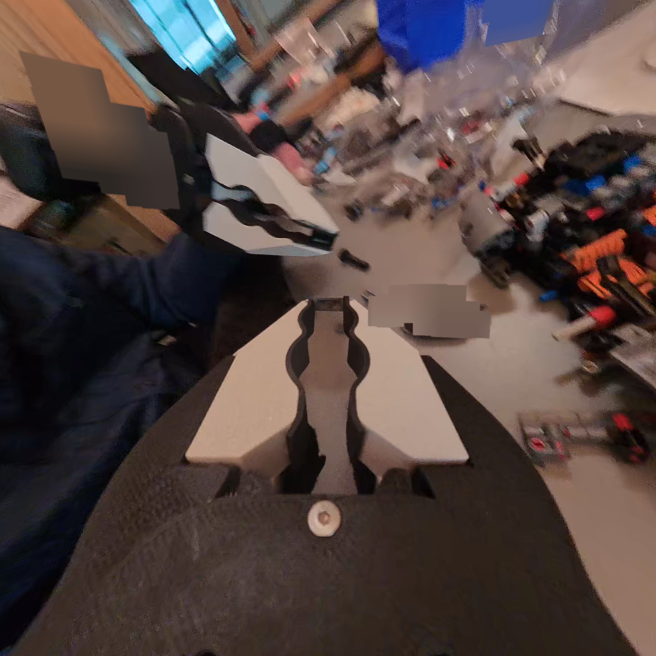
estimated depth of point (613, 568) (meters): 0.109
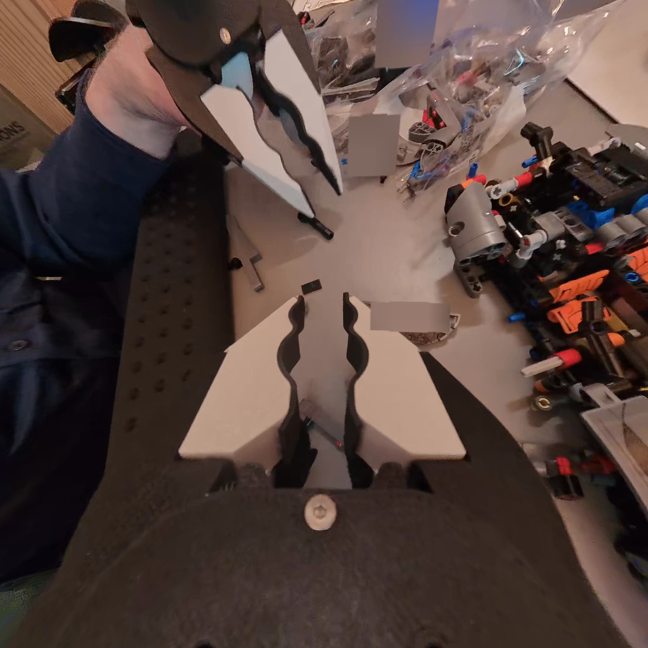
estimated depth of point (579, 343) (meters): 0.136
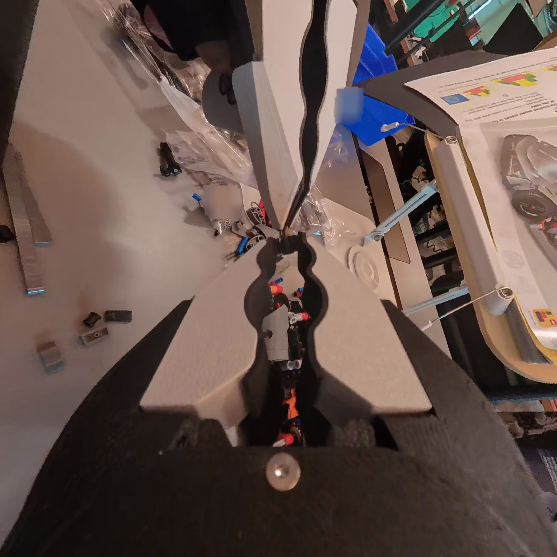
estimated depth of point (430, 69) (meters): 0.473
